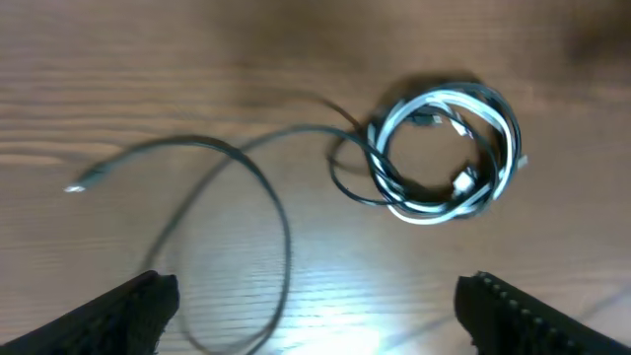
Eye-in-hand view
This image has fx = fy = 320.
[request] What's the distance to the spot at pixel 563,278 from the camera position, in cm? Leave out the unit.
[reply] 31.9
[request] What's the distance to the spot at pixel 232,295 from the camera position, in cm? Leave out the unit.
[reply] 29.0
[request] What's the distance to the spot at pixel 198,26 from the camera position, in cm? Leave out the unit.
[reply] 27.8
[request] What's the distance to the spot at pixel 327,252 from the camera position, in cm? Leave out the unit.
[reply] 29.6
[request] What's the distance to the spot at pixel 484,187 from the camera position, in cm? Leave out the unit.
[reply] 29.3
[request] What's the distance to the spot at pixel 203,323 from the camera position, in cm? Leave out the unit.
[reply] 28.9
